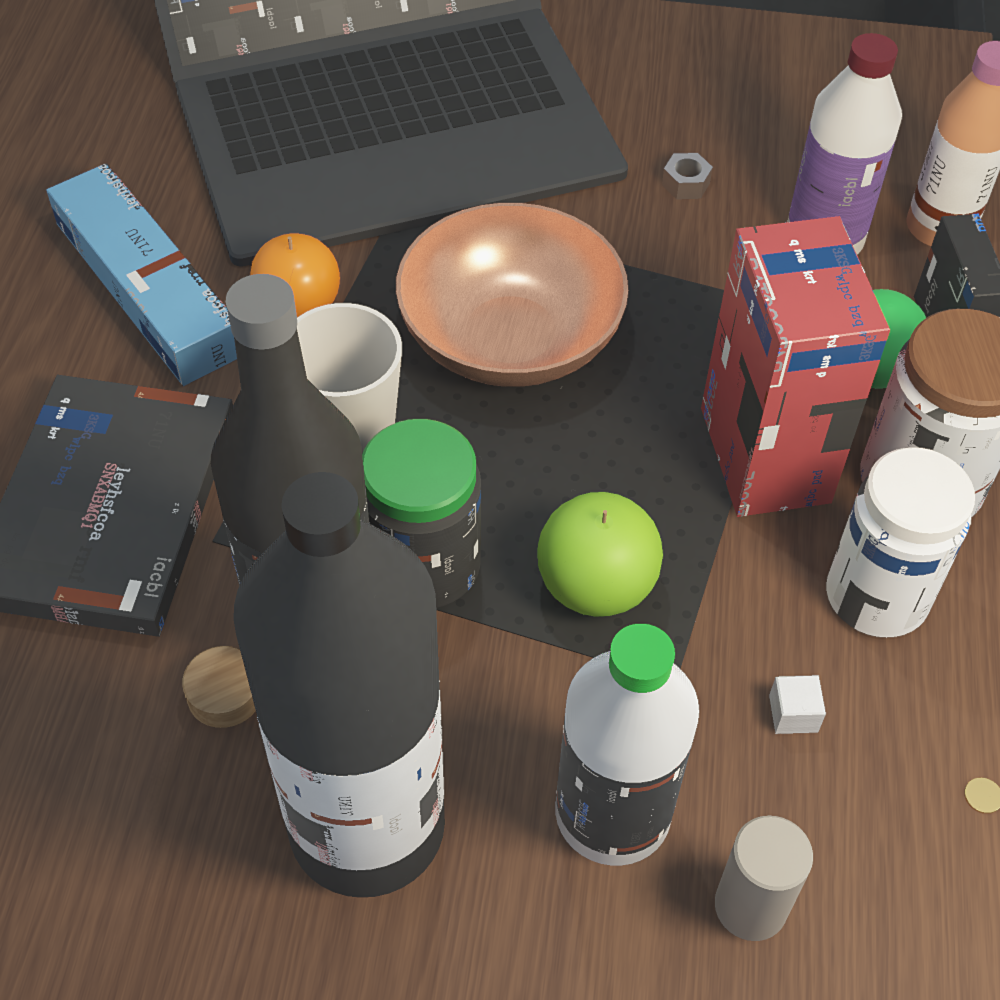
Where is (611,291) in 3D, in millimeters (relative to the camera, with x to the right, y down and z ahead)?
(77, -144, 1033)

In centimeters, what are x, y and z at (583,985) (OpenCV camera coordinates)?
(4.4, 25.6, 78.9)

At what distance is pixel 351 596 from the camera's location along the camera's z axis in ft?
1.99

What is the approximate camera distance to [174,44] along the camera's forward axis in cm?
117.6

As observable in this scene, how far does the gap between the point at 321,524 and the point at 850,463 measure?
0.51 metres

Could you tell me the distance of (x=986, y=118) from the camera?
3.323 feet

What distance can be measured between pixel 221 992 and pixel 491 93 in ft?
2.35

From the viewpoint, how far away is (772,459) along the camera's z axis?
91.5 cm

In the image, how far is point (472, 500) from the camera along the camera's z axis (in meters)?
0.86

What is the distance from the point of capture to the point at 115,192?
3.536 ft

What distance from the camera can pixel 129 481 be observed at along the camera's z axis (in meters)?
0.95

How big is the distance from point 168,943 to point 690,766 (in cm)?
30.6

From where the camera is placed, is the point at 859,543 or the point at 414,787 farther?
the point at 859,543

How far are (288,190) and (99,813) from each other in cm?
49.6

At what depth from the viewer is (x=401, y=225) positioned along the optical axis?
3.619 feet

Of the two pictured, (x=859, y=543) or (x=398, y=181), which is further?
(x=398, y=181)

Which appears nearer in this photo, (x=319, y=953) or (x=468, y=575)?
(x=319, y=953)
